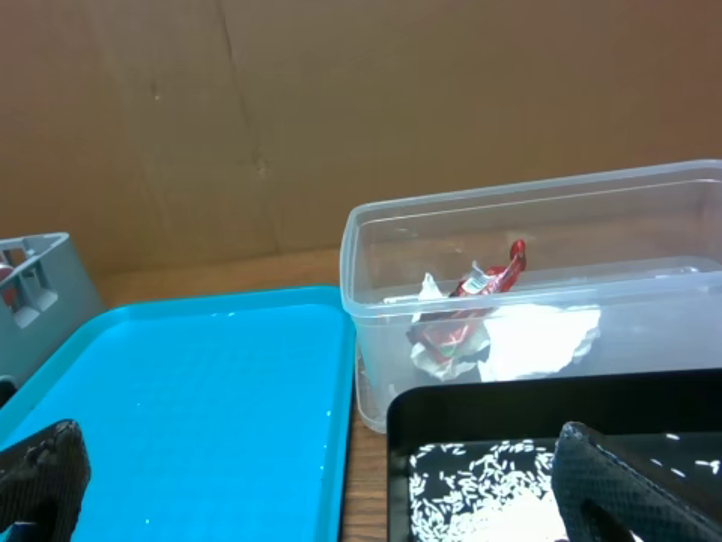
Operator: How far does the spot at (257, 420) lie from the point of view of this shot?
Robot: 0.361 m
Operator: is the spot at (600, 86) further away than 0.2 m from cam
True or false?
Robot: True
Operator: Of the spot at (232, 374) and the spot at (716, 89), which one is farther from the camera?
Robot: The spot at (716, 89)
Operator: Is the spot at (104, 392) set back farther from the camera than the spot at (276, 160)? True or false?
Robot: False
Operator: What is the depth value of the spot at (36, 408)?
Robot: 0.403 m
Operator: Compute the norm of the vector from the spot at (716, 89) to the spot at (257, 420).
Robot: 0.560 m
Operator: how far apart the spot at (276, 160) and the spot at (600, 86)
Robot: 0.363 m
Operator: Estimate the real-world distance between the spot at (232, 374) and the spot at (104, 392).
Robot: 0.118 m
